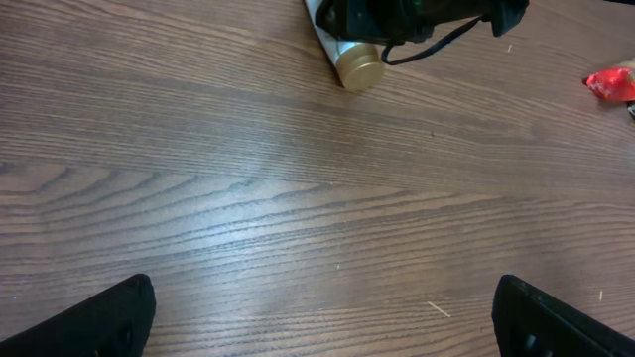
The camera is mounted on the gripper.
Input: Measure the gap from the fingertips to the Pantene tube at column 353, row 56. Give it in centimetres. Leave out the unit.
Output: 27.7
